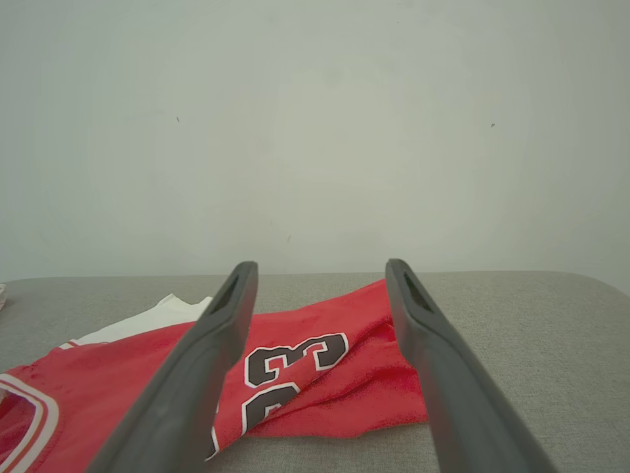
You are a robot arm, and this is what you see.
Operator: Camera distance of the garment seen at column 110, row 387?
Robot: It's 250 mm away.
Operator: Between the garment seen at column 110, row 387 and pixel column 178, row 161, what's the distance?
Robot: Just about 494 mm.
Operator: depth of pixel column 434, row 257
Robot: Estimated at 628 mm.
